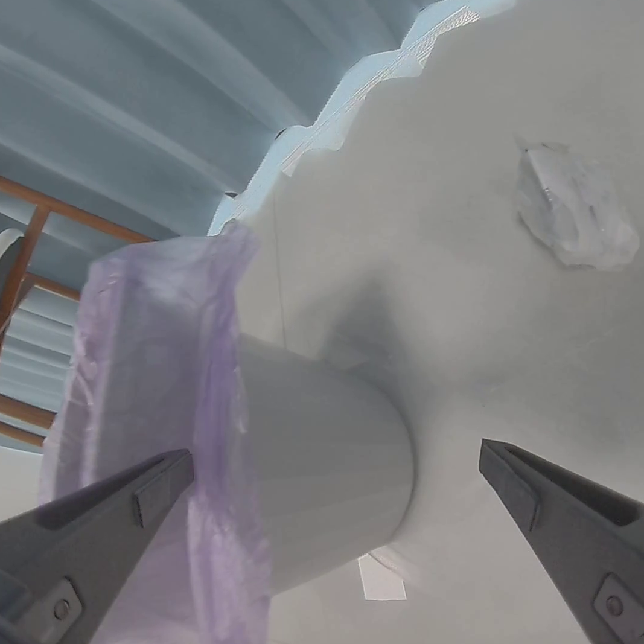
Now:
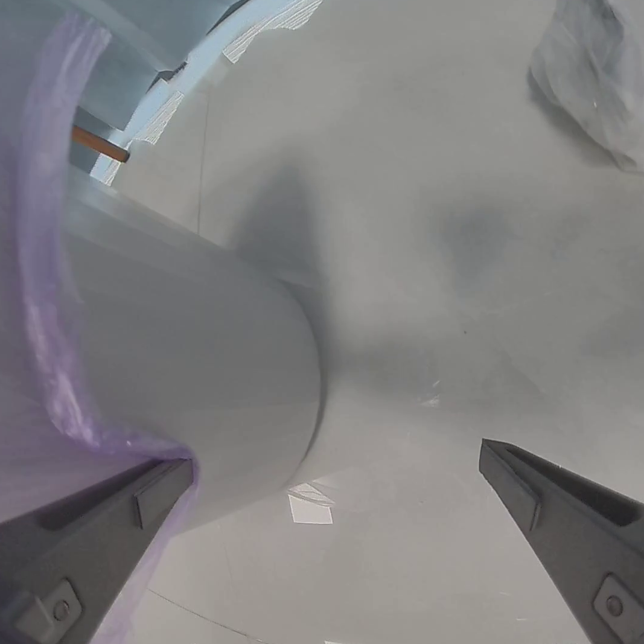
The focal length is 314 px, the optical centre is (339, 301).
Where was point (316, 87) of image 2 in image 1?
[363, 216]
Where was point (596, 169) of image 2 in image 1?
[567, 272]
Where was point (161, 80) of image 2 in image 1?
[227, 197]
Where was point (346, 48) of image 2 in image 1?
[381, 180]
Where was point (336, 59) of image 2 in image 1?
[375, 190]
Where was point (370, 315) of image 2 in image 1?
[421, 394]
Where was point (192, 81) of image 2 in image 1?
[259, 197]
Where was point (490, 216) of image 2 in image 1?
[495, 319]
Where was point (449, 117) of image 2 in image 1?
[463, 243]
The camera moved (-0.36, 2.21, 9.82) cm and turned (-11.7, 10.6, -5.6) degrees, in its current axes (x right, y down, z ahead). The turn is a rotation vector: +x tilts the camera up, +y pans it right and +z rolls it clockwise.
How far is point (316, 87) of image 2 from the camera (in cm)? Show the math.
In image 1: (363, 216)
Lens distortion: too large to triangulate
Depth ≈ 27.6 cm
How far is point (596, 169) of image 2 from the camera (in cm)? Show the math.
In image 1: (567, 272)
Lens distortion: too large to triangulate
Depth ≈ 14.0 cm
